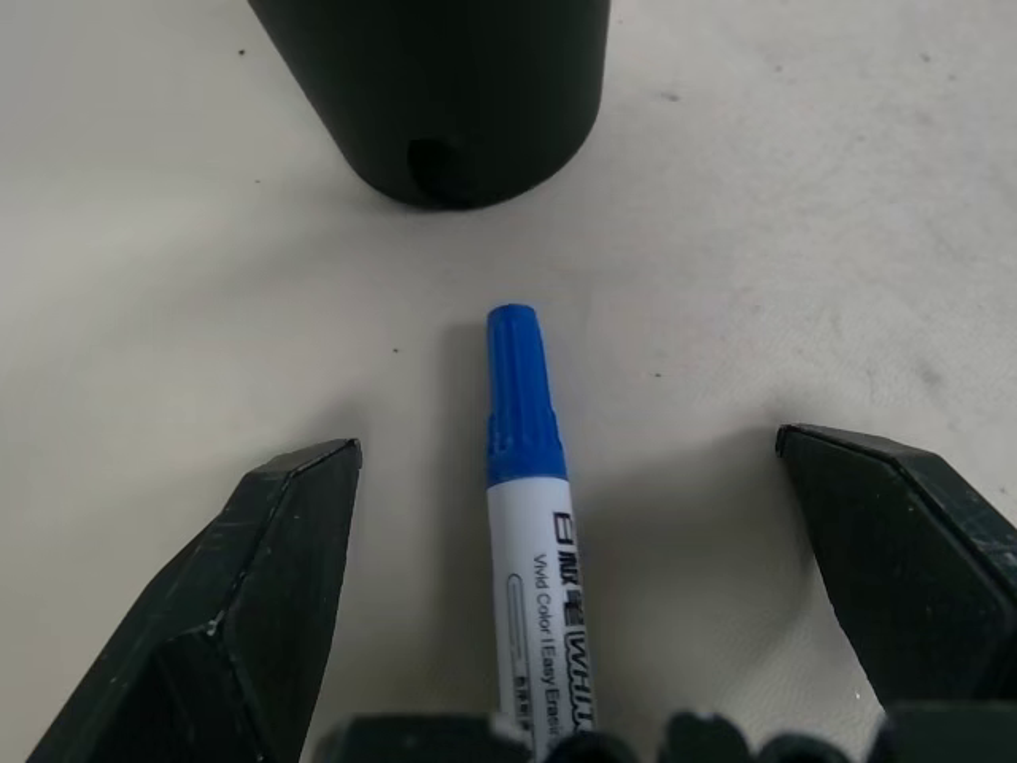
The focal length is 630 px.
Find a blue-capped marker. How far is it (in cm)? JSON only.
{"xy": [545, 682], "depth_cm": 8.1}
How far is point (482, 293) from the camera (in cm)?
11.9
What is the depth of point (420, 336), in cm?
11.6
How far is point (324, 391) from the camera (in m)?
0.11
